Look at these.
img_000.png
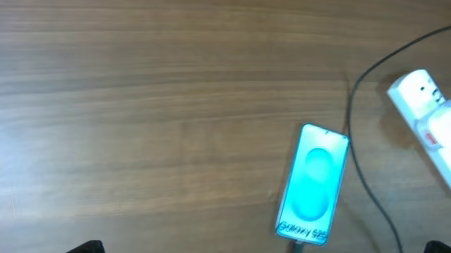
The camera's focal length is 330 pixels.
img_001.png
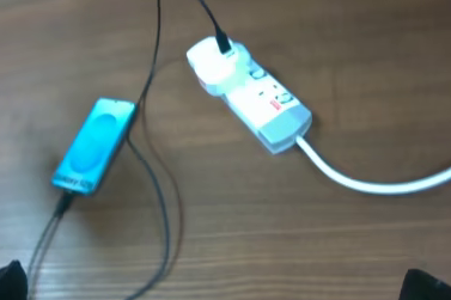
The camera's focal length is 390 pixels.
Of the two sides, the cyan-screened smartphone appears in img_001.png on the left.
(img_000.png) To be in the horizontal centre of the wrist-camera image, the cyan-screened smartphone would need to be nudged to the left.
